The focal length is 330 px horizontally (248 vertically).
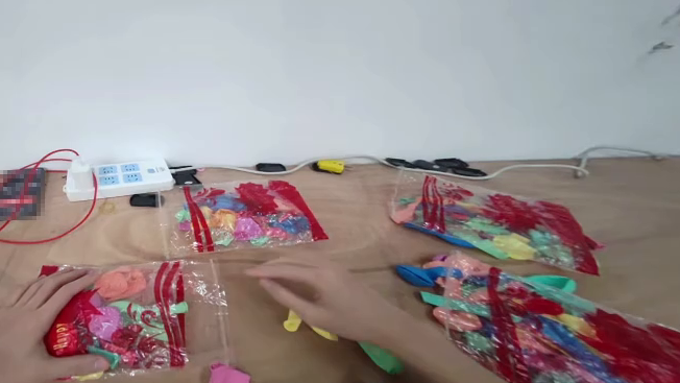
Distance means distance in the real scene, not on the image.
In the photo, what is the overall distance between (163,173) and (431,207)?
1.425ft

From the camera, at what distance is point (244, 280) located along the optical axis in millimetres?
432

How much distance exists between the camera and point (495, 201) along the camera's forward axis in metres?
0.70

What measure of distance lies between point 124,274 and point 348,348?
0.27m

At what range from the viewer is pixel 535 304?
1.779 ft

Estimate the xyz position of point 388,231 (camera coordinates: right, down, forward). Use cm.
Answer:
(6.4, 8.1, 62.5)

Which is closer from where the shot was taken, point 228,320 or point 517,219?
point 228,320

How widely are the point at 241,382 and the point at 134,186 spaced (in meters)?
0.37

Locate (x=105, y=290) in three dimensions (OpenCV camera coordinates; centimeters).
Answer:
(-25.6, 16.4, 34.0)

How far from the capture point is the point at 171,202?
0.50 m

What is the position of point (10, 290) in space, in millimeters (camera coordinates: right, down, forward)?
(-382, 178, 310)

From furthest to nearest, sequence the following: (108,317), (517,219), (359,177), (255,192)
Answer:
(359,177) → (517,219) → (255,192) → (108,317)

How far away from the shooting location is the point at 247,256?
0.47 meters

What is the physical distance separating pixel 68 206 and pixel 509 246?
668 mm

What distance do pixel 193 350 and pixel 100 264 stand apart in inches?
7.13

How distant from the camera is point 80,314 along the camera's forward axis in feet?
0.98

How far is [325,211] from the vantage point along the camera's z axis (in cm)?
62.2

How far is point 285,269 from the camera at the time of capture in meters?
0.39

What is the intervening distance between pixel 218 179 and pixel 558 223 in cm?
50.3

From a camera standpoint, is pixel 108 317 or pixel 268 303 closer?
pixel 108 317

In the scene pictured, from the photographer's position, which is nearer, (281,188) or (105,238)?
(105,238)

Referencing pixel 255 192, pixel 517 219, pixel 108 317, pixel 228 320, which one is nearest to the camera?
pixel 108 317

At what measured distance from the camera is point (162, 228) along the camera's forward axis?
45.5 centimetres
